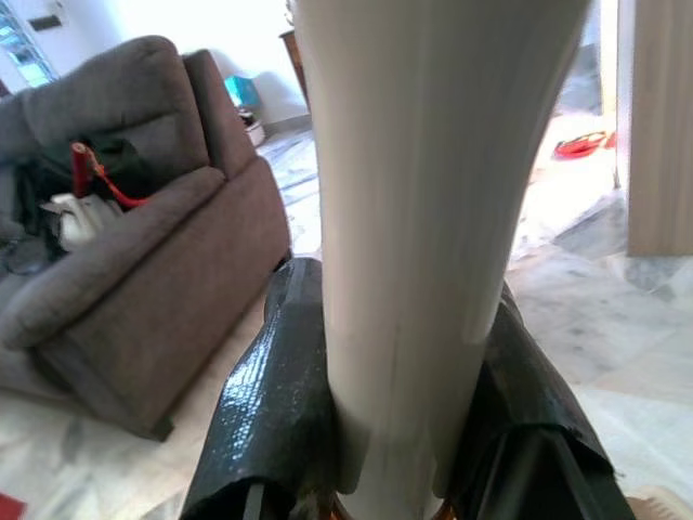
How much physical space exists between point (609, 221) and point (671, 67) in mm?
494

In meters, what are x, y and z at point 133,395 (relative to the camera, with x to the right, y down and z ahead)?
(-0.498, 0.318, 1.010)

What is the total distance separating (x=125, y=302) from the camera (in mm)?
979

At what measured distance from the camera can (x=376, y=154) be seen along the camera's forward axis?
6.1 centimetres

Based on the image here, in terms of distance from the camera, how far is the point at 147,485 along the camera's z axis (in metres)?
1.04

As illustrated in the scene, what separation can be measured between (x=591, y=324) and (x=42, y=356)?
1226mm

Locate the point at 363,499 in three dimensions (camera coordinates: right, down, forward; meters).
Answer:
(0.002, 0.039, 0.071)

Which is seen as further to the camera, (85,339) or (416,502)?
(85,339)

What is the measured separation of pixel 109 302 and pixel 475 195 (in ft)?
3.40

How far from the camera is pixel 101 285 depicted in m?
0.93

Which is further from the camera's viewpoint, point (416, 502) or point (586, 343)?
point (586, 343)

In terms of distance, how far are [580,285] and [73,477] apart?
4.625 feet

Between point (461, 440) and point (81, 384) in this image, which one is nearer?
point (461, 440)

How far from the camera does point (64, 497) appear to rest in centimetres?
110.3

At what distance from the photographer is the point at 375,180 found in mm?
63

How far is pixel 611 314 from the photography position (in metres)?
1.01

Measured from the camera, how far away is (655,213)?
3.423 ft

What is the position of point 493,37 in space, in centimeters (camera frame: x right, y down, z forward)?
(1.7, -2.6, 5.1)

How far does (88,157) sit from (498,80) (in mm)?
1150

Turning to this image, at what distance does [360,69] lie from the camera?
5.6 cm

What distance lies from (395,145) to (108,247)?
3.487 feet
